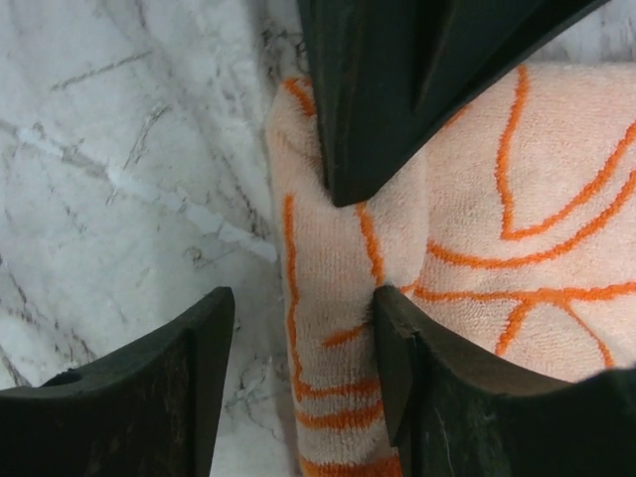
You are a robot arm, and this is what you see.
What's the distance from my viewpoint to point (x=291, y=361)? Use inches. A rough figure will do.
Around 6 in.
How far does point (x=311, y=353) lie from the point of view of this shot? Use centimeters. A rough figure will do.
Maybe 14 cm.
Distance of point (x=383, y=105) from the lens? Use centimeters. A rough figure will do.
That's 11 cm.
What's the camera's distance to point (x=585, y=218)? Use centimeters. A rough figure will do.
Approximately 15 cm.
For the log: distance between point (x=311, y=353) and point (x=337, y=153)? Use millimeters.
It's about 68 mm.
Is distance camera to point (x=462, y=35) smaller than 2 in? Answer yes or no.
No
